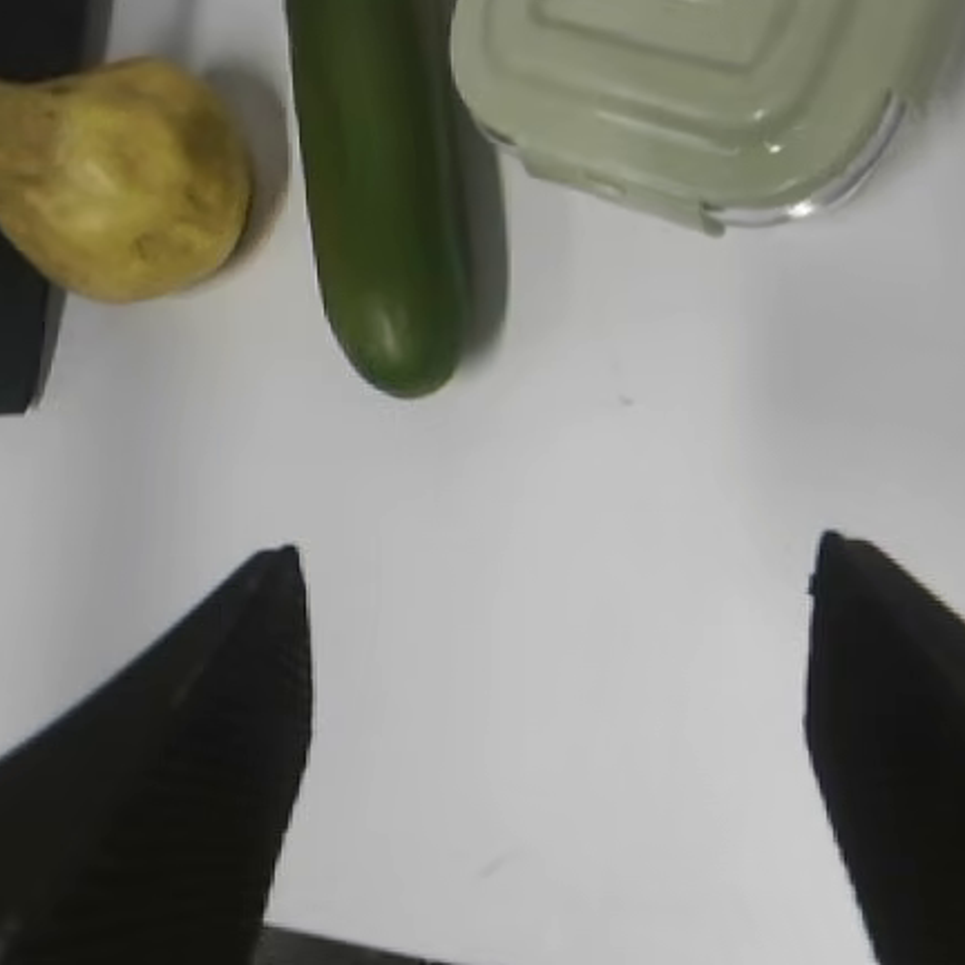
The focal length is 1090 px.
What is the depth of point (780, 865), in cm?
24.8
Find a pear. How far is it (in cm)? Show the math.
Location: (110, 170)
Endpoints: (70, 76), (81, 292)
Apparent size = sqrt((81 - 70)^2 + (292 - 76)^2) = 216 px
Physical size: about 5.9 cm
Depth = focal length * physical size / apparent size = 1090 * 5.9 / 216 = 29.8 cm
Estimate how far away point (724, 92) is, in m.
0.210
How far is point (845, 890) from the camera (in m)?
0.241
